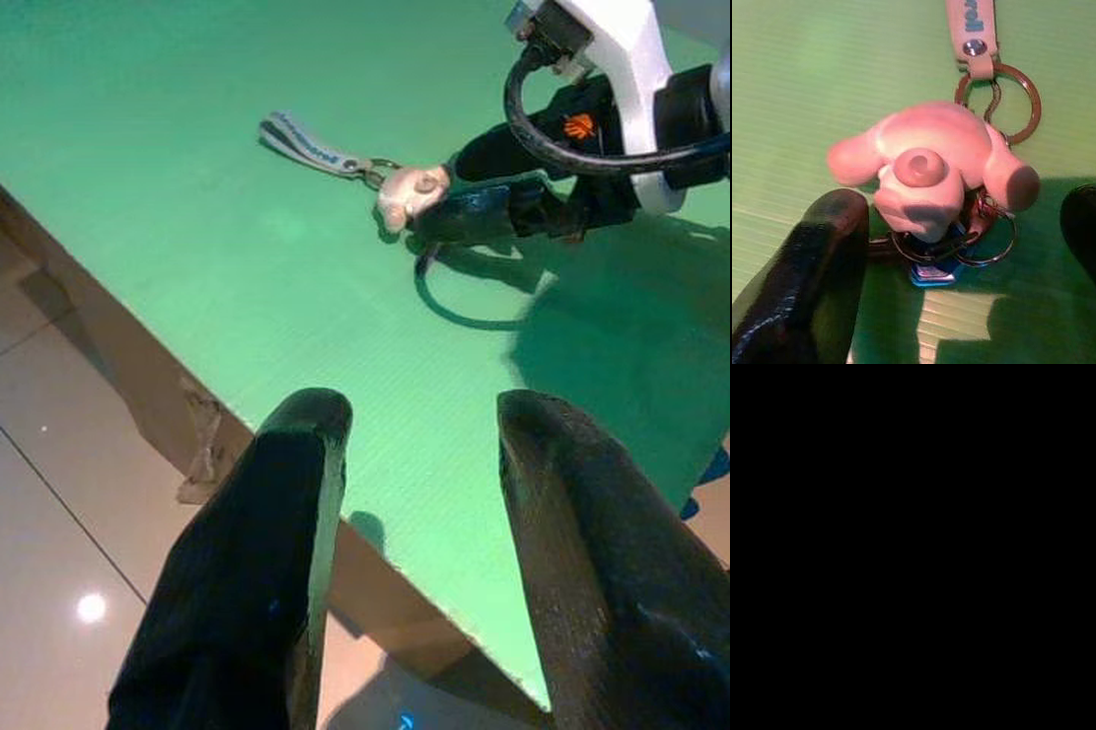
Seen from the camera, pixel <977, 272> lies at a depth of 10.7cm.
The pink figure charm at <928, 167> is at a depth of 9.2cm.
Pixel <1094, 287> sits 10.2cm from the camera.
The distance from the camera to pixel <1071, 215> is 9.5cm.
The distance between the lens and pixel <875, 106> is 13.0cm.
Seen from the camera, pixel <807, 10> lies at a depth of 14.6cm.
